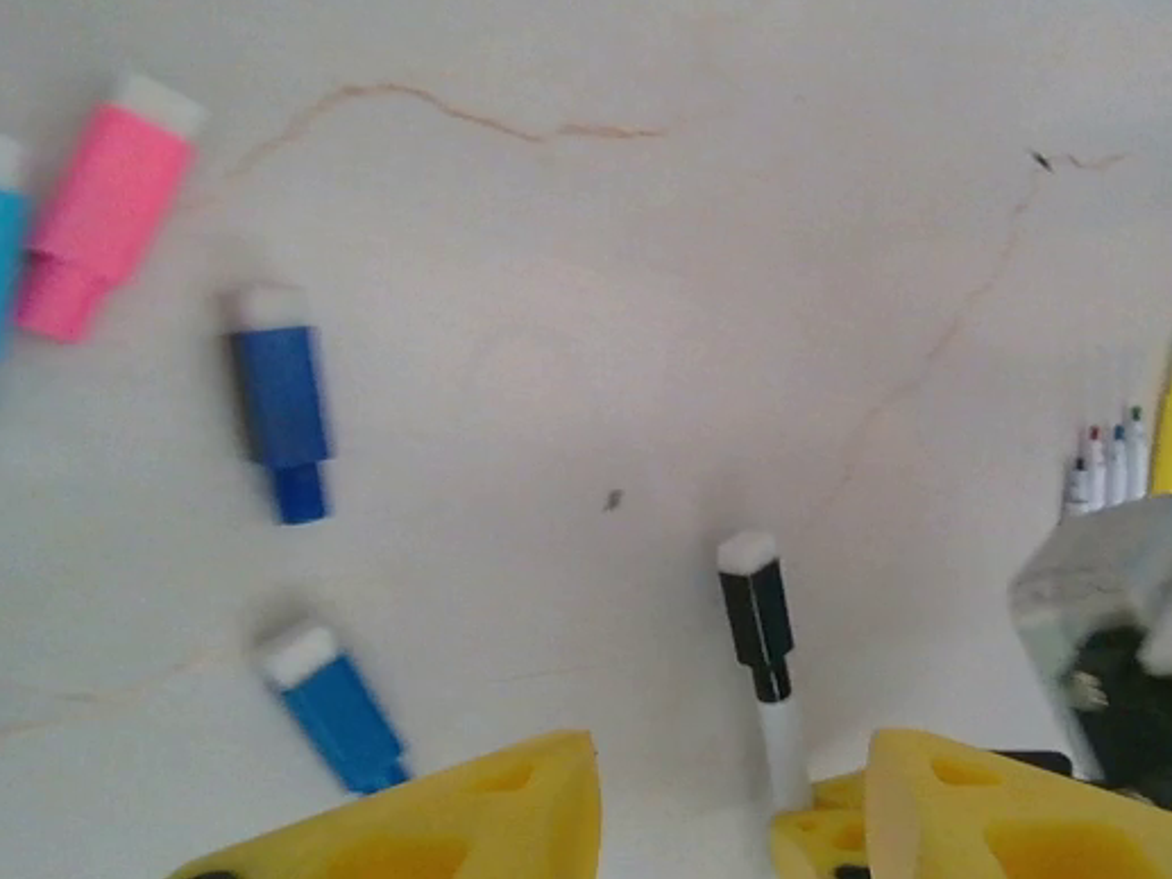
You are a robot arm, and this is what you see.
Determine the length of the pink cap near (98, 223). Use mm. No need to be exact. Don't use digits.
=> Thirty-six millimetres
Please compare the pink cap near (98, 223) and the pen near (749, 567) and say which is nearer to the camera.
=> The pink cap
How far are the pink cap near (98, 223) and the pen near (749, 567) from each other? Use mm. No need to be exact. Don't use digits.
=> One hundred thirty-six millimetres
